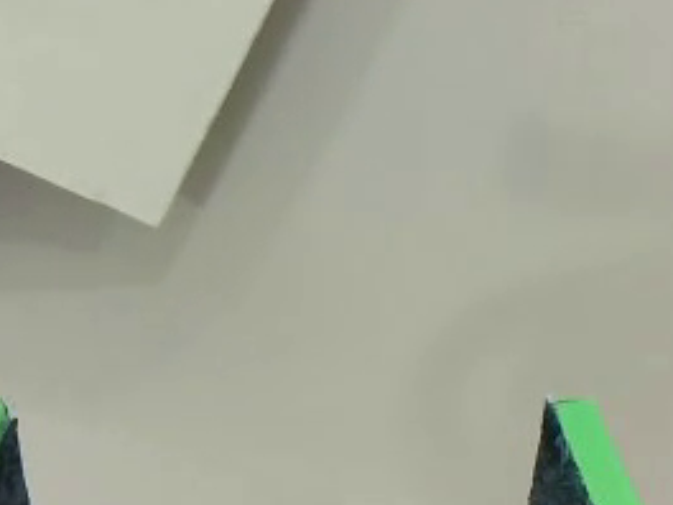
depth of the spot at 630,414	46.2 centimetres
the spot at 154,121 z-depth	40.4 centimetres
camera range to the spot at 144,144	40.4 centimetres
direct distance the spot at 365,312–the spot at 641,31	20.4 centimetres
the spot at 630,414–the spot at 144,144 distance	28.1 centimetres
the spot at 388,302 → the spot at 373,172 length	6.5 centimetres
